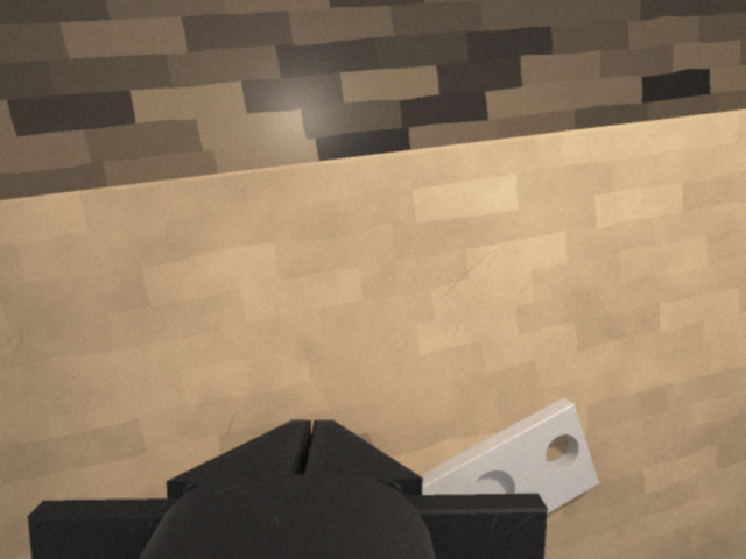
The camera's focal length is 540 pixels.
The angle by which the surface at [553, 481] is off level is 0°.
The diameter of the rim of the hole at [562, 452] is 2.7cm.
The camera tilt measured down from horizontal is 72°.
